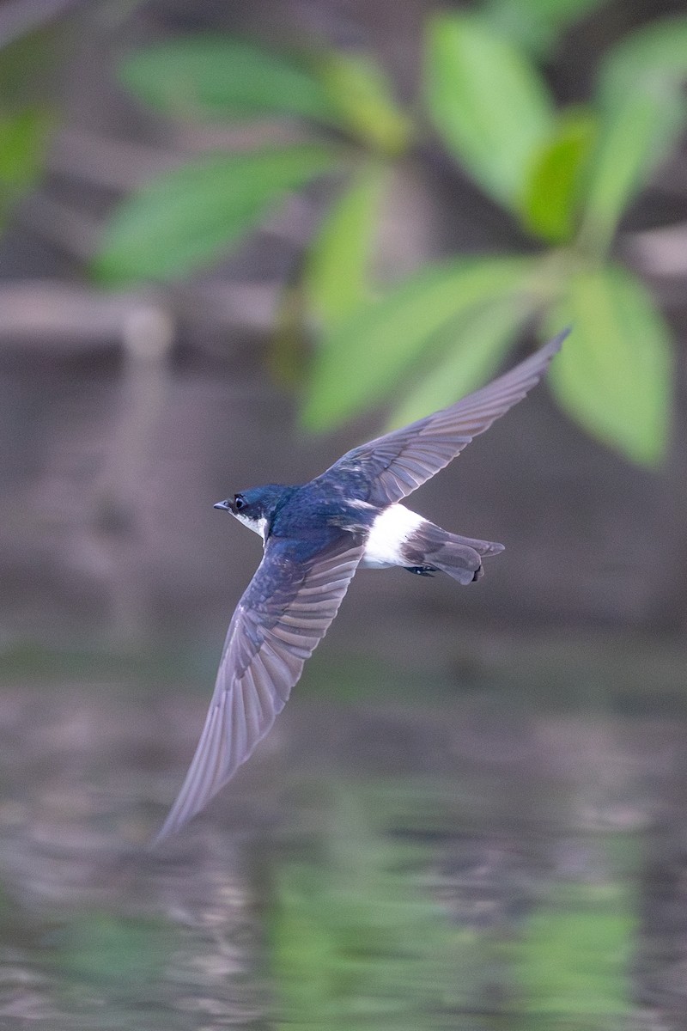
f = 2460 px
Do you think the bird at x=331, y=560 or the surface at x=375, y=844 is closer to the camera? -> The bird at x=331, y=560.
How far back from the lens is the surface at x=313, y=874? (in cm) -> 107.1 cm.
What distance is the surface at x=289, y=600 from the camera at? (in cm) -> 85.8 cm.
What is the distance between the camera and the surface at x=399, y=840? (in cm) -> 112.4 cm.
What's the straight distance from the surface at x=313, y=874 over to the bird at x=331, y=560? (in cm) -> 24.4 cm.
